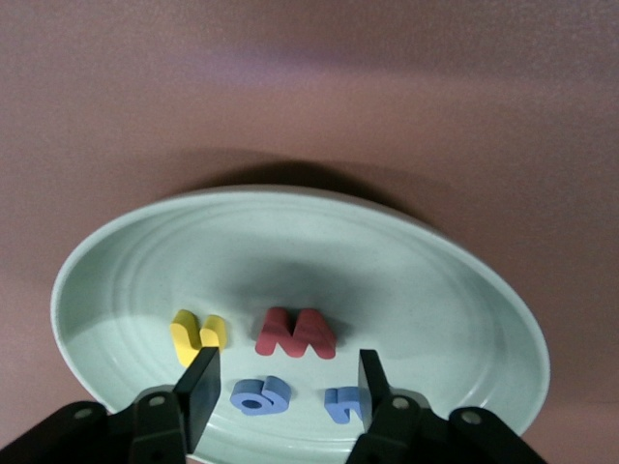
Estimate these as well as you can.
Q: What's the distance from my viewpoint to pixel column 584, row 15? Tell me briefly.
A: 9.3 cm, roughly.
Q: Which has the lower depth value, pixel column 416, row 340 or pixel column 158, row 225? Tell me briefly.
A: Pixel column 158, row 225, by the look of it.
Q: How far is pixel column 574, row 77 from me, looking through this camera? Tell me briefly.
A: Approximately 10.1 cm.
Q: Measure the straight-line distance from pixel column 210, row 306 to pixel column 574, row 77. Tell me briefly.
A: Roughly 15.4 cm in a straight line.
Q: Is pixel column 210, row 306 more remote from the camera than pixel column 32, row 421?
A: No.
